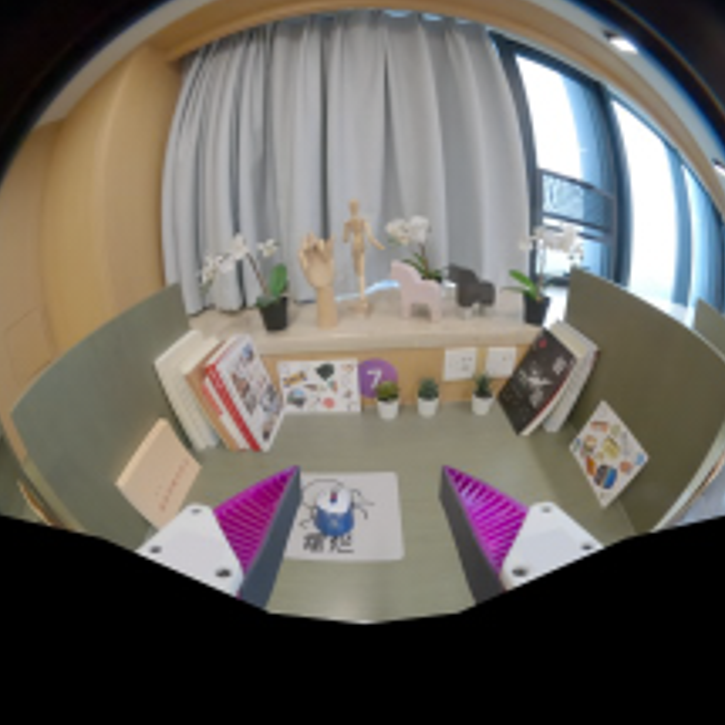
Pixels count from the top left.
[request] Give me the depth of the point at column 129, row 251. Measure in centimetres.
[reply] 71.7 cm.
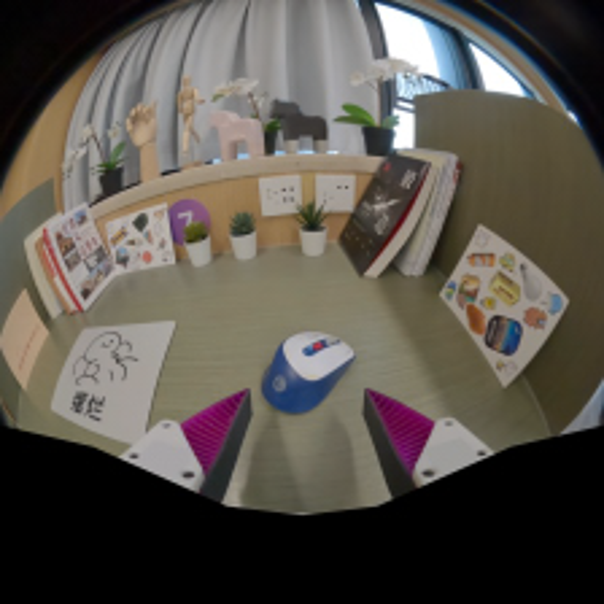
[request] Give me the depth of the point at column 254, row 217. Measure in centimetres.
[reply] 49.3 cm.
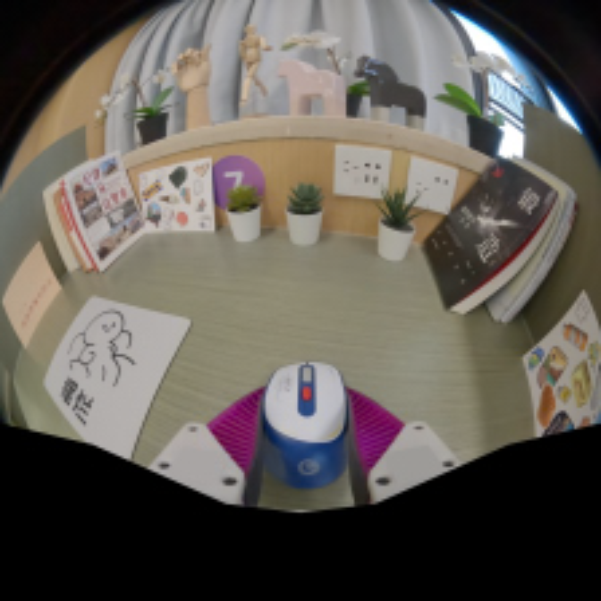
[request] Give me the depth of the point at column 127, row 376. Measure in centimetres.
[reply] 19.8 cm.
